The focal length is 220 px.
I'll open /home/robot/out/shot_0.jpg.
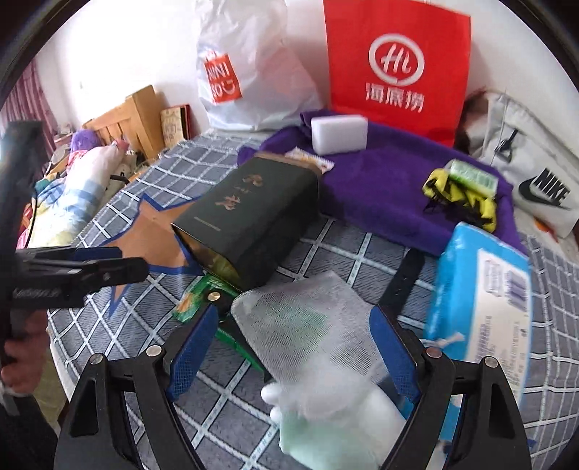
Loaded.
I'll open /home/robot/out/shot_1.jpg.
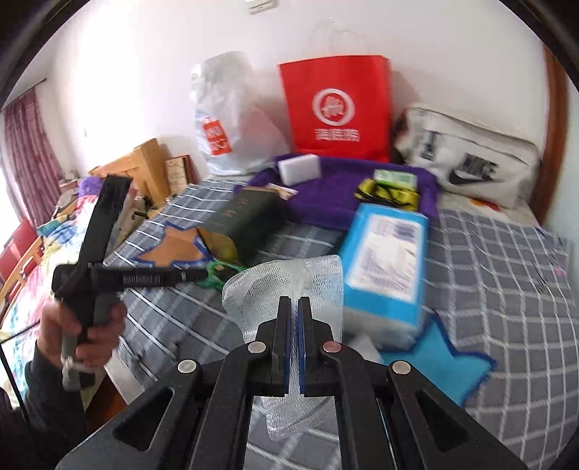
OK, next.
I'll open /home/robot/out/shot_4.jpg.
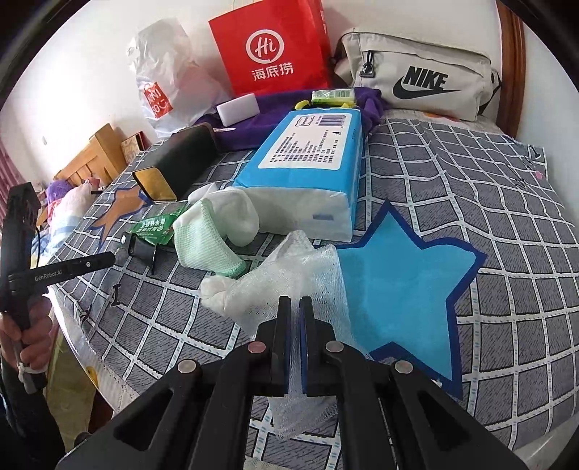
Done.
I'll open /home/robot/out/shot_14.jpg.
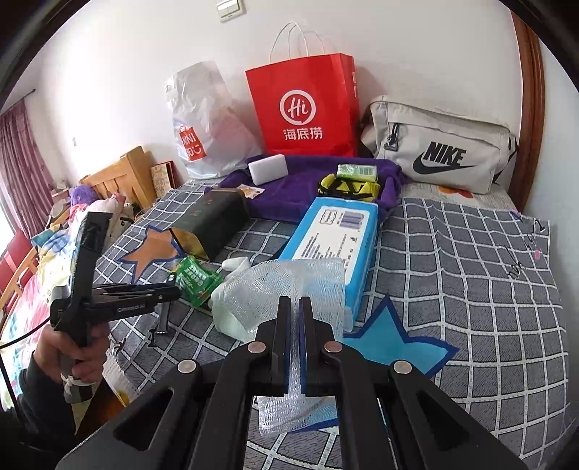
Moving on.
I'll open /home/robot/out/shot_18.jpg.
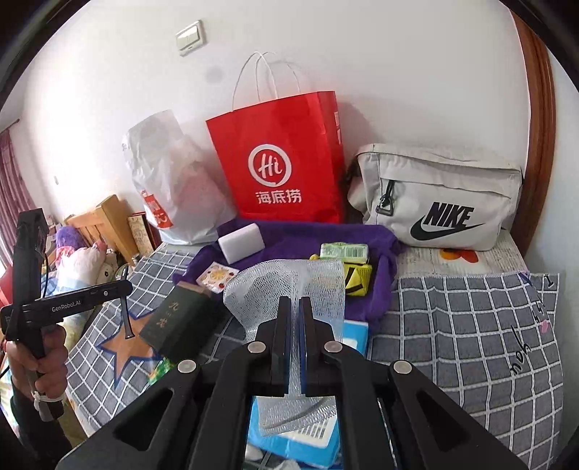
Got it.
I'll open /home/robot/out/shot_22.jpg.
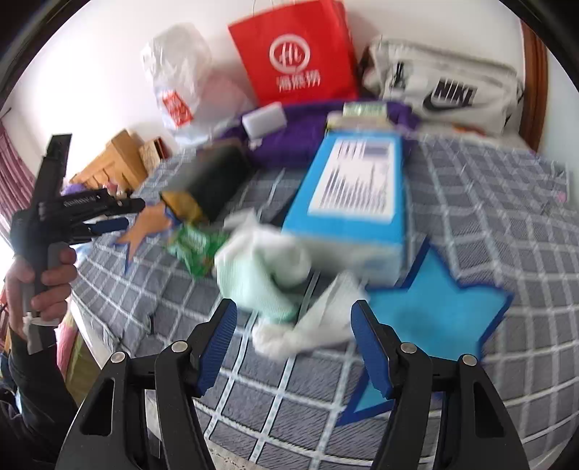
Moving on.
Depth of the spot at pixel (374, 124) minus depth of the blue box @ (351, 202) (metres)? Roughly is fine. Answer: ~0.12 m
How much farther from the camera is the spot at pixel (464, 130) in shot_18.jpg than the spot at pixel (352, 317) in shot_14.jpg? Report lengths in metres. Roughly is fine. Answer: 0.12 m
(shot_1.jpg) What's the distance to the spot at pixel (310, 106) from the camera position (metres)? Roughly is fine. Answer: ~0.42 m
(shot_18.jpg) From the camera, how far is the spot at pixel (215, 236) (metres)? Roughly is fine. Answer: ~0.49 m
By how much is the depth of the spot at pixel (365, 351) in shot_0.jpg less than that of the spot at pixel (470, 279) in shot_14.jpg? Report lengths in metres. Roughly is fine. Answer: 0.10 m
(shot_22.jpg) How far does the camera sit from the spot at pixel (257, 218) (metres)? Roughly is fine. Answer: ~0.26 m
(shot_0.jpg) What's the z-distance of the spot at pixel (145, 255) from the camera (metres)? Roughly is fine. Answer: ~0.22 m
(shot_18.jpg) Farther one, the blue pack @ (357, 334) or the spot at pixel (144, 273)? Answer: the spot at pixel (144, 273)
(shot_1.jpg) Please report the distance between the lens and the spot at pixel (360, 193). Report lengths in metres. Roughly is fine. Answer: ~0.36 m
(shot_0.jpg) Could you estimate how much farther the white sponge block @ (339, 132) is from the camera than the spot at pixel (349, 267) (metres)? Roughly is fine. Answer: ~0.09 m
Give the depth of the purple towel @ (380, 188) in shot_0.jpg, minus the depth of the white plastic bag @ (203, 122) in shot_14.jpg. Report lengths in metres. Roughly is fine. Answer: -0.19 m
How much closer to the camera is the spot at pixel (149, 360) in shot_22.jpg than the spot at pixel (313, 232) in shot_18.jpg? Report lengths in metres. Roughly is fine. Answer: 0.36 m
